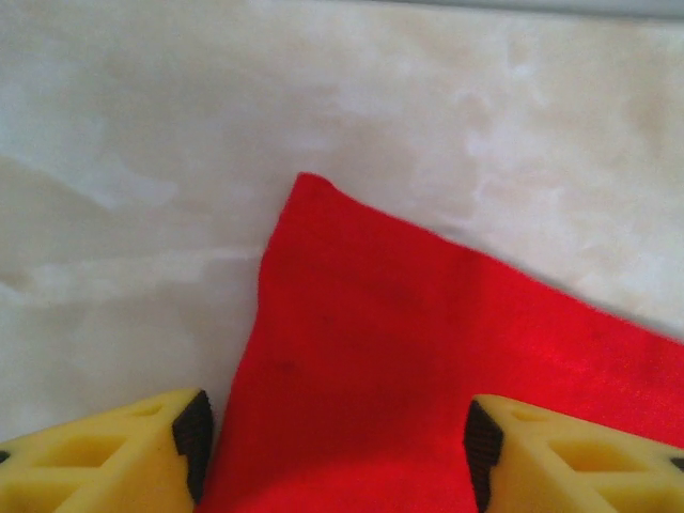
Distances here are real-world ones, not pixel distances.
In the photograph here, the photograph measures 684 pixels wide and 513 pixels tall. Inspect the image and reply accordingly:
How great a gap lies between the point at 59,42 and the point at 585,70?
0.15 meters

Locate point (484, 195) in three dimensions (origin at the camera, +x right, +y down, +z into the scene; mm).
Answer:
(42, -18, 118)

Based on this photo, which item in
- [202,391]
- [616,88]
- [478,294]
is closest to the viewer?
[202,391]

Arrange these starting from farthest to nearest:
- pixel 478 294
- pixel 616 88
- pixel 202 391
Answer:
1. pixel 616 88
2. pixel 478 294
3. pixel 202 391

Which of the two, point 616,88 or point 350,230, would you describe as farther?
point 616,88

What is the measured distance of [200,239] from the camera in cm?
9.8

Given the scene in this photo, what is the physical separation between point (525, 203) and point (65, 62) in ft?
0.40

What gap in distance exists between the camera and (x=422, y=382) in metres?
0.10

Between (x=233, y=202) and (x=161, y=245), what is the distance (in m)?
0.02

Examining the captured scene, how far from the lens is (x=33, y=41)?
0.09m

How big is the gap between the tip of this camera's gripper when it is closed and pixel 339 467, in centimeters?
1.5

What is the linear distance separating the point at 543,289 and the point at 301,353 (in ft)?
0.23

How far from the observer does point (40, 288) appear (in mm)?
89

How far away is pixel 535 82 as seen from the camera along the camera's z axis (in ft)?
0.41

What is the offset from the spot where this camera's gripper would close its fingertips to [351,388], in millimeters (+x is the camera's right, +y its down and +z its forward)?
(3, -4, 6)

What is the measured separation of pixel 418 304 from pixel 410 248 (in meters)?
0.01

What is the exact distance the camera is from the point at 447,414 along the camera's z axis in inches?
4.13

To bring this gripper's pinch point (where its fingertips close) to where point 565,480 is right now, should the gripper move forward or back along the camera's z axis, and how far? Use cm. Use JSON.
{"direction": "back", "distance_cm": 3.5}

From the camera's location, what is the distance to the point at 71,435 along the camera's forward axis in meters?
0.07

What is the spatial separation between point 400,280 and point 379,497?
52 mm

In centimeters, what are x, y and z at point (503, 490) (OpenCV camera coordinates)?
(3.0, 4.1, 7.5)

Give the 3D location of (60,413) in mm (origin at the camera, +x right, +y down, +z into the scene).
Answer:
(-58, 32, 88)

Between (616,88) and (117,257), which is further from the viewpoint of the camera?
(616,88)

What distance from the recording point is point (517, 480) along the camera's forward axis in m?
0.07

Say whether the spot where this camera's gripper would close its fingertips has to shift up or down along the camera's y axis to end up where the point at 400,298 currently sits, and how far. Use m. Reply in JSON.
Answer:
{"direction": "up", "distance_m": 0.025}

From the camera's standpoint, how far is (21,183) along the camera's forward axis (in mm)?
91

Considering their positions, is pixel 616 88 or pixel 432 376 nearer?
pixel 432 376
